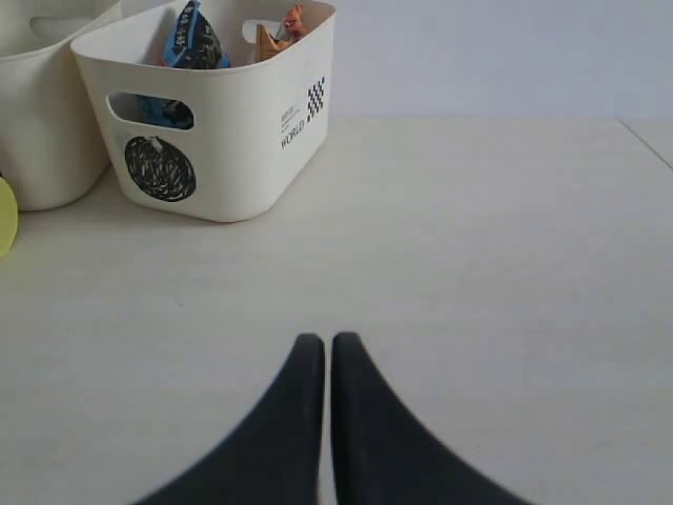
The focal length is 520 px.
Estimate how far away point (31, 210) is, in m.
0.479
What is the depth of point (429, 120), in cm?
65.8
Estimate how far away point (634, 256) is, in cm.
43.2
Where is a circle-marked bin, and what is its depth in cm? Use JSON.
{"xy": [223, 170], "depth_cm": 42.8}
